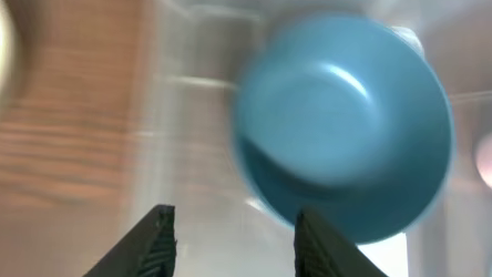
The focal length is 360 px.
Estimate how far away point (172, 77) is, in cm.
33.7
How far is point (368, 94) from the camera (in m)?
0.309
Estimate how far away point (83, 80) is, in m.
0.328
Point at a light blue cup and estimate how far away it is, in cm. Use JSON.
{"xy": [346, 136], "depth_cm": 30.9}
